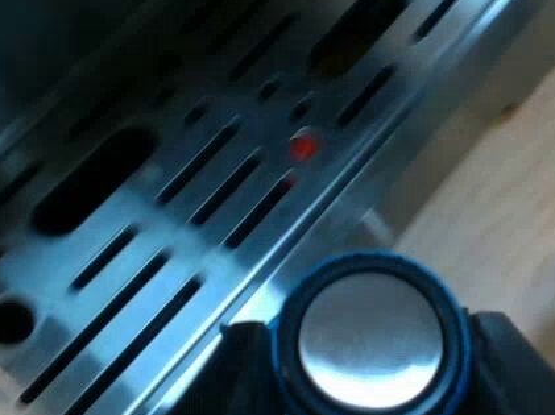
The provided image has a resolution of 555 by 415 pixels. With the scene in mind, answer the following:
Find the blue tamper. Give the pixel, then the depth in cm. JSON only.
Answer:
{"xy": [365, 347], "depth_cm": 10.1}

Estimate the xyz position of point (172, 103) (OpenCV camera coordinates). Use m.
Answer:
(-0.040, -0.039, 0.306)

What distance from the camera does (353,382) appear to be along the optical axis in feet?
0.325

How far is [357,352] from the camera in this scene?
10.1 cm

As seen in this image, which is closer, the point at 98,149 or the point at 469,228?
the point at 98,149

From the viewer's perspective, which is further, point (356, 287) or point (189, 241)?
point (189, 241)

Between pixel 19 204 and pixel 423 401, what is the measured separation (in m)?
0.227

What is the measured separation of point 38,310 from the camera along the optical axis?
0.895ft

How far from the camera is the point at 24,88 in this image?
0.305 m

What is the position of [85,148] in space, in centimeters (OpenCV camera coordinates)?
(-7.1, -2.2, 30.3)

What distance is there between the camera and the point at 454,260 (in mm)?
318

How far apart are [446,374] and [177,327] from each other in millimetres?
173

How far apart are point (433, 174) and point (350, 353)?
21.0 centimetres

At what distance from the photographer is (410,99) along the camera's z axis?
0.290 metres

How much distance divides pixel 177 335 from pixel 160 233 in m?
0.038

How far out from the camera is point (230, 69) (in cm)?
31.0

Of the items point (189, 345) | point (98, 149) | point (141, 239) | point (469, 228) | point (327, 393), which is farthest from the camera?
point (469, 228)

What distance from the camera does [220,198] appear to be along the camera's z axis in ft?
0.929
